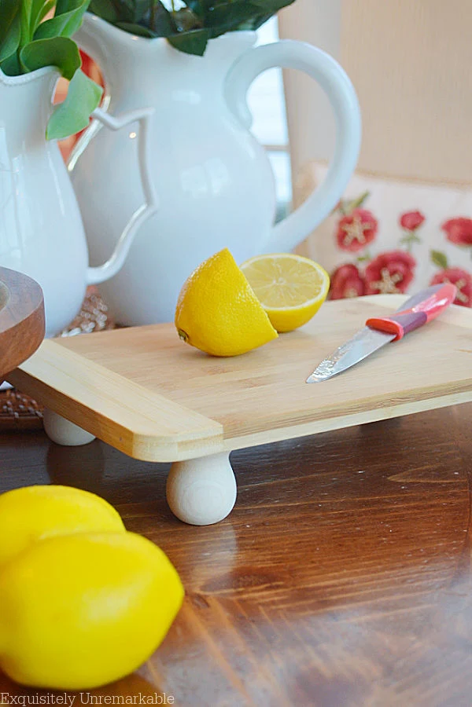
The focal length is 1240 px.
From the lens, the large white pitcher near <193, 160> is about 932 millimeters away.
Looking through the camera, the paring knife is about 784 millimeters away.
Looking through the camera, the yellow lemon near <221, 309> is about 748 millimeters away.
